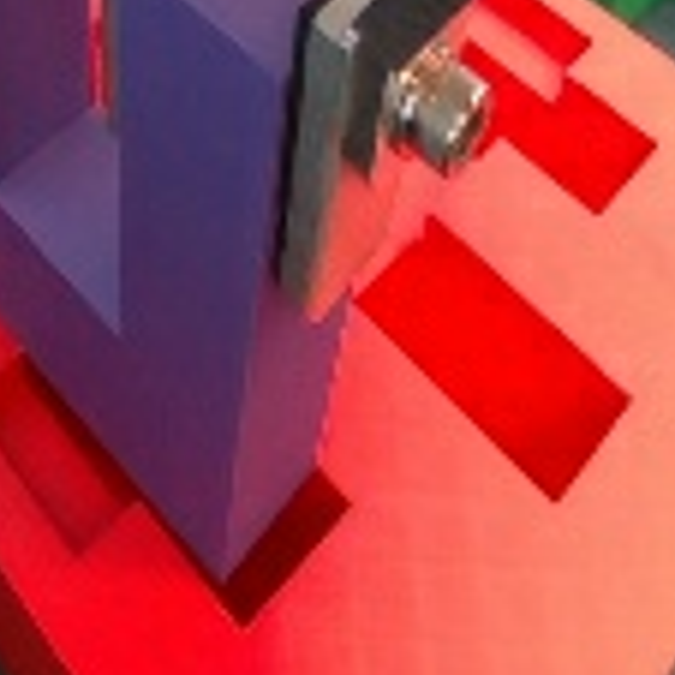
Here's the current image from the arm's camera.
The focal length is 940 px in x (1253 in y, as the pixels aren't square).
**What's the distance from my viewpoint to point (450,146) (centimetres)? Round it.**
Approximately 12 centimetres.

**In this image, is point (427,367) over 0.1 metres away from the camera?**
Yep.

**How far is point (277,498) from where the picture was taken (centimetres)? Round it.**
Approximately 19 centimetres.

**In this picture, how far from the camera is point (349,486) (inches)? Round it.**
Approximately 8 inches.

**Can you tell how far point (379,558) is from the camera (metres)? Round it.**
Approximately 0.20 metres.

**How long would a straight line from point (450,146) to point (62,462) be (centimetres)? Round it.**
Approximately 15 centimetres.

